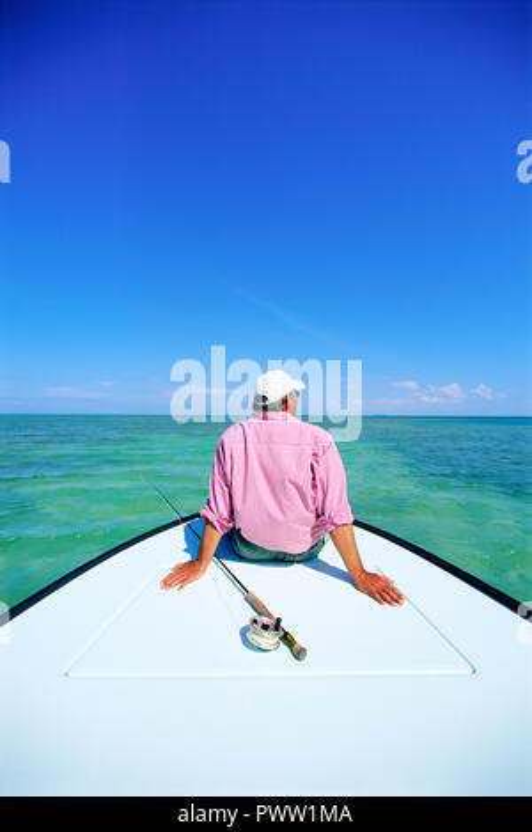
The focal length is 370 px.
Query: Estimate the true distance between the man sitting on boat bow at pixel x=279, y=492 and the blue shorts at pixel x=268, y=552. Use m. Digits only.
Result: 0.41
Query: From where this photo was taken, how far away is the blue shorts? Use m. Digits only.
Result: 1.83
